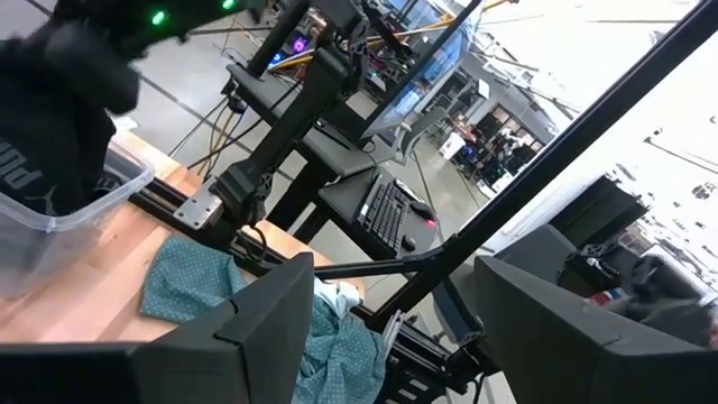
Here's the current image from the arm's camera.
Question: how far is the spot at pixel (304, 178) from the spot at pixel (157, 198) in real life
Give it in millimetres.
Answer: 457 millimetres

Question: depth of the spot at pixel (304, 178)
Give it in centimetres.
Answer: 106.0 centimetres

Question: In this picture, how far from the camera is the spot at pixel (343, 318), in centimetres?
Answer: 64.0 centimetres

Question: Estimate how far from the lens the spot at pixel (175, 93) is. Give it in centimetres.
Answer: 268.3 centimetres

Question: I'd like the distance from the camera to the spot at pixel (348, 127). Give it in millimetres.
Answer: 1155 millimetres

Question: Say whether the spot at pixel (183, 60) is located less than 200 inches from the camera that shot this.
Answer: yes

